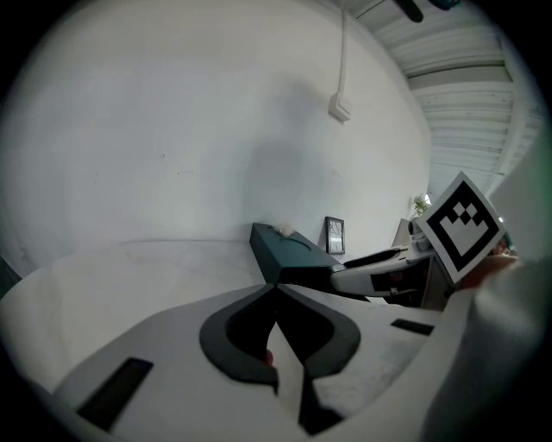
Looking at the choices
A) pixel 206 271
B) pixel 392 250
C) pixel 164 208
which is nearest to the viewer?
pixel 392 250

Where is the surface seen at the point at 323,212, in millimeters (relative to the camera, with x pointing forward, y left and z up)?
(502, -190, 33)

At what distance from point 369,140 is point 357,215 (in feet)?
1.268

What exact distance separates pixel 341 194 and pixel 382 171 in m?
0.376

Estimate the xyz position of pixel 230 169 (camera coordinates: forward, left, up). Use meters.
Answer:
(0.342, 0.126, 0.144)

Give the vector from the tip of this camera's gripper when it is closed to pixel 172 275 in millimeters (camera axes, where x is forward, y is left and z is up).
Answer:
(79, 192, -45)

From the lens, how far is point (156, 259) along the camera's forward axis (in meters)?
0.207

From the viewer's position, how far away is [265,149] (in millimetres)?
361

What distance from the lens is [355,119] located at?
0.446m

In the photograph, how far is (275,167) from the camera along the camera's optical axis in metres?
0.388

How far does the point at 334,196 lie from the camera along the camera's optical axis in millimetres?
503

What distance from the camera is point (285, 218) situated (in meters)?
0.448

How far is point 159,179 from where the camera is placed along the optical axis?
0.907ft

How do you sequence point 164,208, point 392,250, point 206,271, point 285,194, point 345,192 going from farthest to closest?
point 345,192, point 285,194, point 164,208, point 206,271, point 392,250

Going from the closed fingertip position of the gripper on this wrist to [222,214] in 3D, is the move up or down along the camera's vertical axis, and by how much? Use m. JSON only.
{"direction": "up", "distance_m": 0.072}

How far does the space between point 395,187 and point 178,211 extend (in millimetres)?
1176

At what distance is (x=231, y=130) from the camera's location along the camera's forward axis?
0.312 m

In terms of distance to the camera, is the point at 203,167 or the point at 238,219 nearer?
the point at 203,167

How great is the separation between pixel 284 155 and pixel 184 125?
304mm

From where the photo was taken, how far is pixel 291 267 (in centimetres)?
21.0

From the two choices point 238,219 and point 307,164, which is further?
point 307,164

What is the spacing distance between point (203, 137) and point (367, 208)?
0.778m

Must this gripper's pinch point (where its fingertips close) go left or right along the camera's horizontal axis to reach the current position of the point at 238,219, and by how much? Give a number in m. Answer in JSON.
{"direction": "left", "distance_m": 0.120}

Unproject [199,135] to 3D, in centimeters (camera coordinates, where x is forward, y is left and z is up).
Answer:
(28.6, 20.4, 22.9)

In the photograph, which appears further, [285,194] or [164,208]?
[285,194]

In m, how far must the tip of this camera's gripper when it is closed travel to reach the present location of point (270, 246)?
0.160

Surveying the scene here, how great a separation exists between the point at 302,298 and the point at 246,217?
340mm
